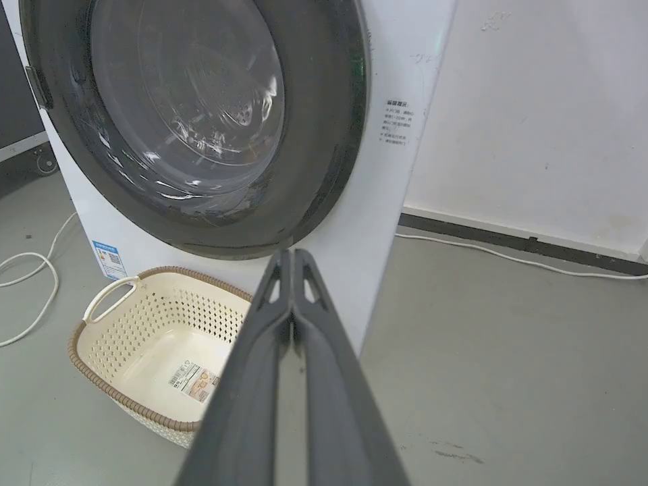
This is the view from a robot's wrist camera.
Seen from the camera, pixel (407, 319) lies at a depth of 78 centimetres.
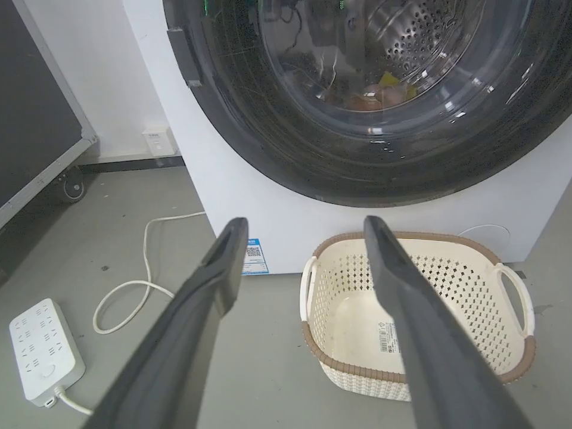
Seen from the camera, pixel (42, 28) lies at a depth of 88 centimetres.
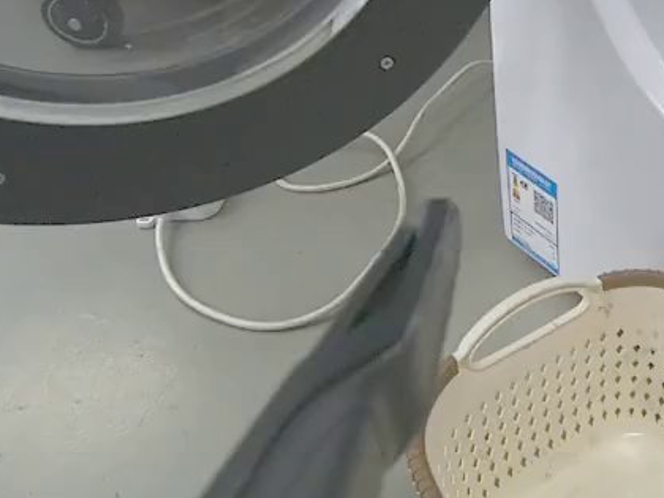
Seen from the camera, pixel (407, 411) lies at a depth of 9 centimetres.
